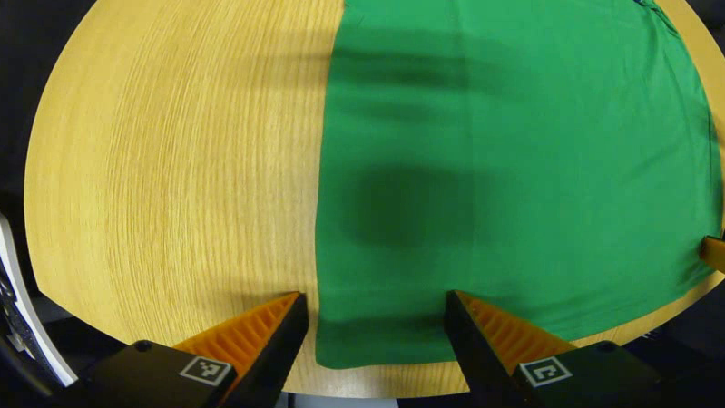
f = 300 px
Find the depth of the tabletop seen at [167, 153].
13.7 cm
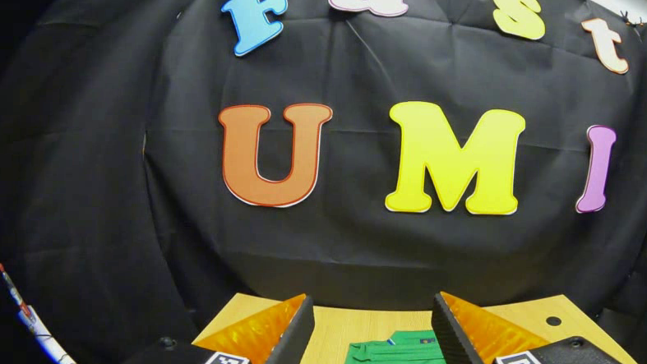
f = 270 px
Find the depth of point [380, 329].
55.9 cm
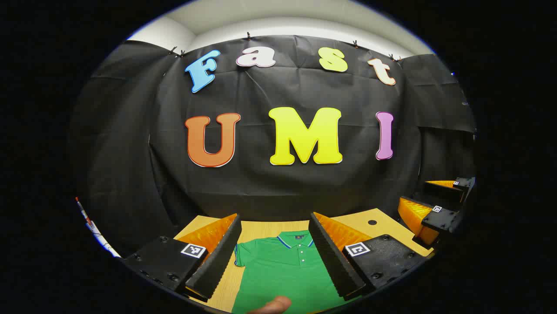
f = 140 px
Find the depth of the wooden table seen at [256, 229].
57.6 cm
